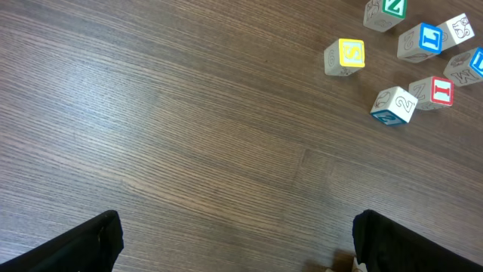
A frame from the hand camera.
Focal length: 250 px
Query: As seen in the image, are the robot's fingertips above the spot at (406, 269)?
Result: yes
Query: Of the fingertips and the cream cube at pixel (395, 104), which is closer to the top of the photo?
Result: the cream cube at pixel (395, 104)
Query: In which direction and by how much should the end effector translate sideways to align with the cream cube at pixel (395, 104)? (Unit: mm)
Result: right 163 mm
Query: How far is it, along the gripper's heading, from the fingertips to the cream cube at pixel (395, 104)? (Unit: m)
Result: roughly 0.178 m
